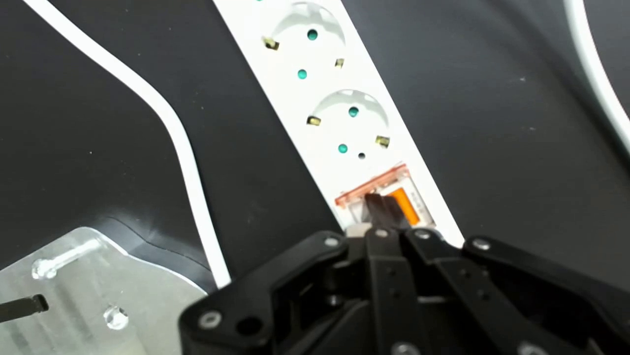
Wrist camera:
Measured from the camera, the point at <104, 72> is 21 cm away.
The camera sees the point at <420, 329> at a depth of 8 cm.
Of the point at <84, 146> and the point at <336, 252>, the camera is farther from the point at <84, 146>.
The estimated distance from the point at <104, 72> to the point at <409, 130> is 18 cm.
The camera sees the point at <162, 296> at a depth of 21 cm.
Measured in 3D, the distance from the point at <172, 140> to the point at <420, 329> is 19 cm.
The camera sees the point at <409, 130> at a depth of 20 cm.
The z-distance from the camera to the point at <172, 140> is 22 cm.
